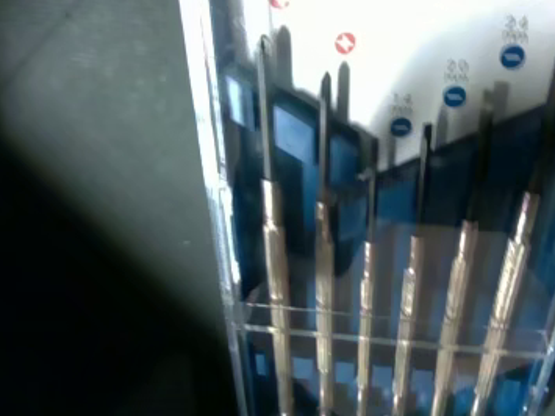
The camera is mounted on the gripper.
> Say the depth of pixel [355, 180]. Use centimetres. Round it. Answer in a sentence.
In this image, the depth of pixel [355, 180] is roughly 10 centimetres.
> Can you tell how far pixel [274, 333] is from the camera (centimetres)? Round it. Answer in a sentence.
From the viewpoint of this photo, pixel [274, 333] is 13 centimetres away.
> How far off is pixel [340, 200] from whoever took this picture (centimetres)? Round it. Answer in a sentence.
The range from the camera to pixel [340, 200] is 11 centimetres.
